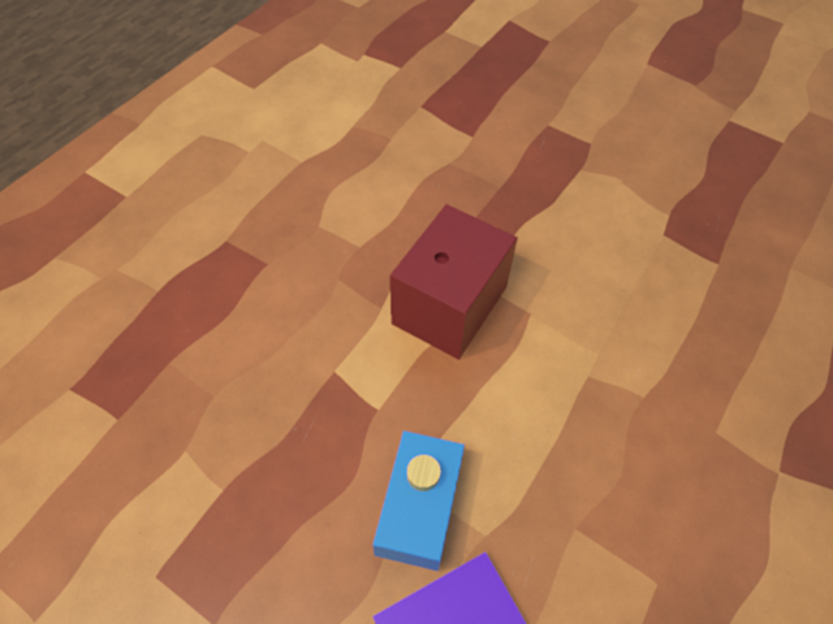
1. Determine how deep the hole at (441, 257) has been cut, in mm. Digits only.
5
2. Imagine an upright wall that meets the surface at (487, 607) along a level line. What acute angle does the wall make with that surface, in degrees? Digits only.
90
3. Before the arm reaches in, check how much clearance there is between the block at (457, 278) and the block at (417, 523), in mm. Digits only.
66
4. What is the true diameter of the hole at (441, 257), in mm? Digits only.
9
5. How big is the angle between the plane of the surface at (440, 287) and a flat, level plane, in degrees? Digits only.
0
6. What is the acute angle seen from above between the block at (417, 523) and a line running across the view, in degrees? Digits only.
77
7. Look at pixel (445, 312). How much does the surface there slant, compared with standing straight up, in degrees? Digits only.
0
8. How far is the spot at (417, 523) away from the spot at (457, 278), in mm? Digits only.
142
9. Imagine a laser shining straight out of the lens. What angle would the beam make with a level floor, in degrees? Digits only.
57
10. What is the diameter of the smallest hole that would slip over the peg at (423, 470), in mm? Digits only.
18
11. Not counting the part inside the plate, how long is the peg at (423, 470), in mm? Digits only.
7
